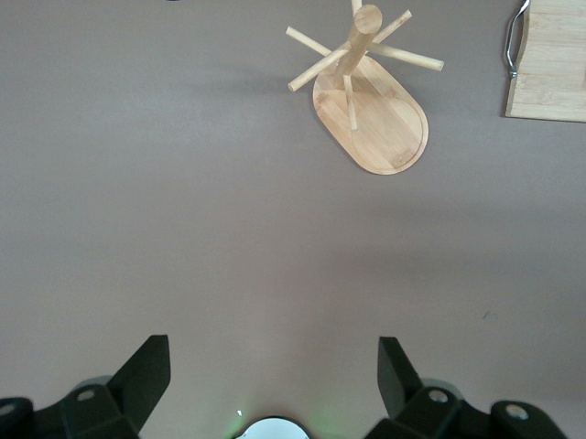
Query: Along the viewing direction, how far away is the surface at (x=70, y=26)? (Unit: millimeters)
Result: 582
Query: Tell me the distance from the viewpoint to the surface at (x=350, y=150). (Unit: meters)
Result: 0.601
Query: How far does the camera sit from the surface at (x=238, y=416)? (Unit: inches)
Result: 28.4
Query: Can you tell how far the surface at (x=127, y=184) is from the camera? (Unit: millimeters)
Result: 631
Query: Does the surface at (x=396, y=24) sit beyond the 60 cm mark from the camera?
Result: No.
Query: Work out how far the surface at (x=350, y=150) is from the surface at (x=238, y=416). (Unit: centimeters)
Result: 57.3
